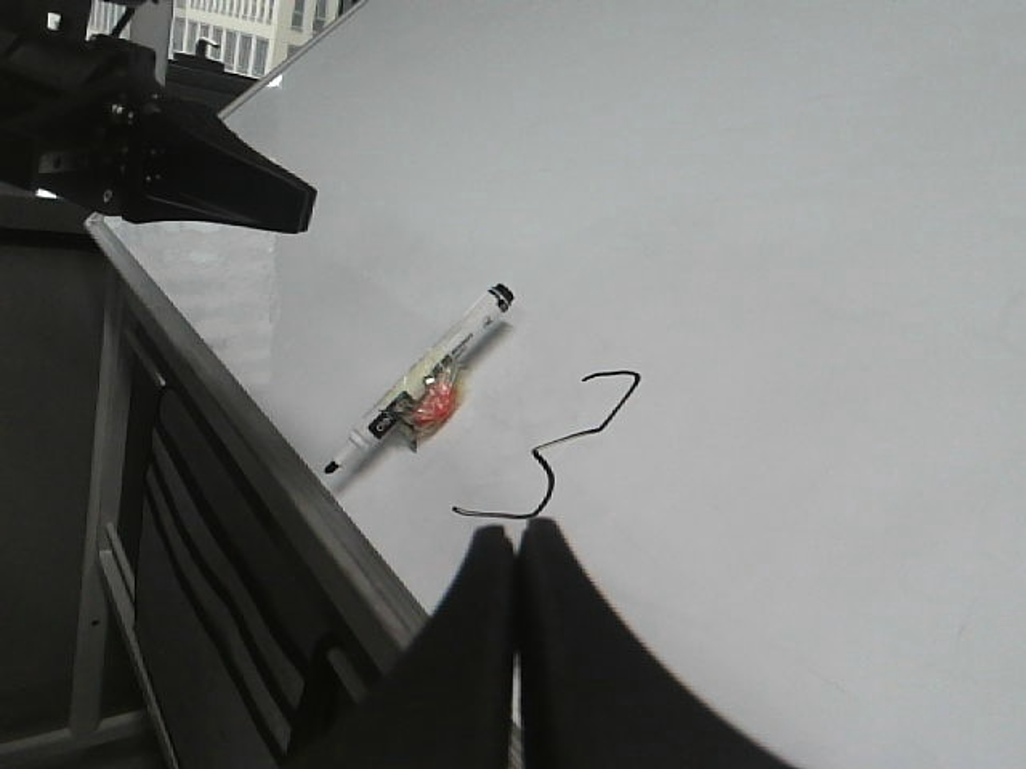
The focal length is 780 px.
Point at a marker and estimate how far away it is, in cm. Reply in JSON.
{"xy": [475, 324], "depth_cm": 42.5}
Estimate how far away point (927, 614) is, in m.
0.27
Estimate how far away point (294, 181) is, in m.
0.35
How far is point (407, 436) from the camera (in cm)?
42.2
